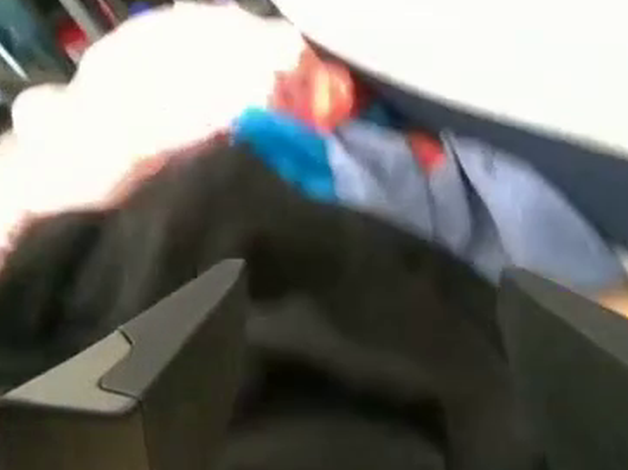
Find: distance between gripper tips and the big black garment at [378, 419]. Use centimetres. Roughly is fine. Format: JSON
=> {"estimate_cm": 6}
